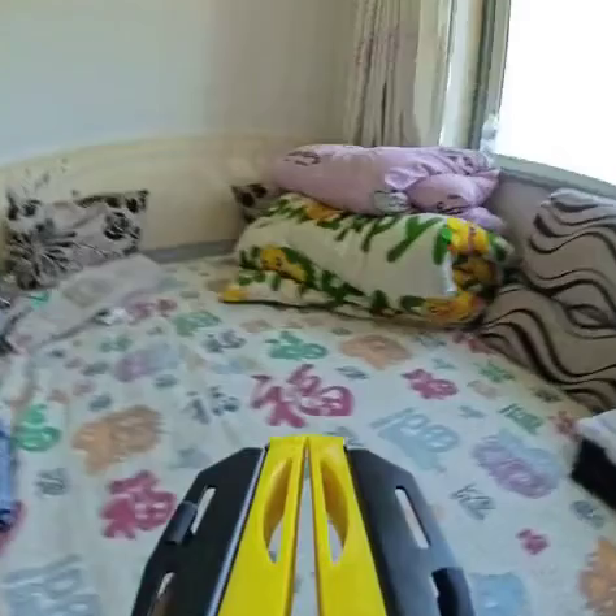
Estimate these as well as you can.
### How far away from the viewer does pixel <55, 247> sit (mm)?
1163mm

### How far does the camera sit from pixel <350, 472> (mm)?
93mm

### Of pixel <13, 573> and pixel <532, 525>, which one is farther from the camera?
pixel <532, 525>

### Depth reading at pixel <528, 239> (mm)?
935mm

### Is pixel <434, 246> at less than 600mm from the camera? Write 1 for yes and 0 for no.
0

